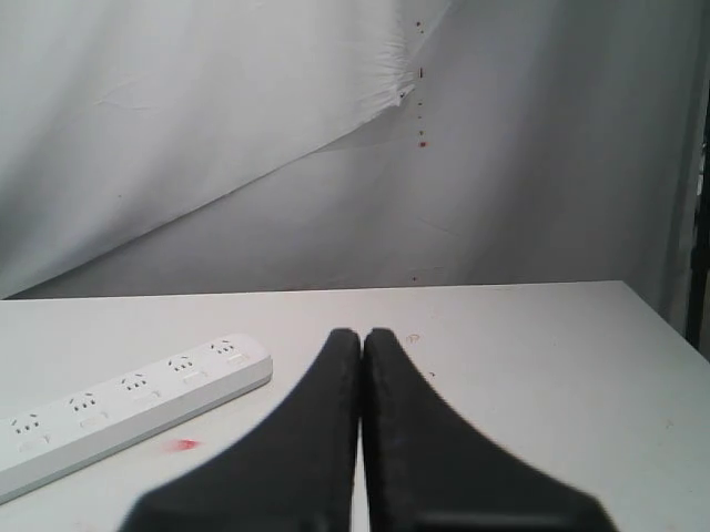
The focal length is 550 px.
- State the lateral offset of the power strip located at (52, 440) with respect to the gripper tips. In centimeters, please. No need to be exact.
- 23 centimeters left
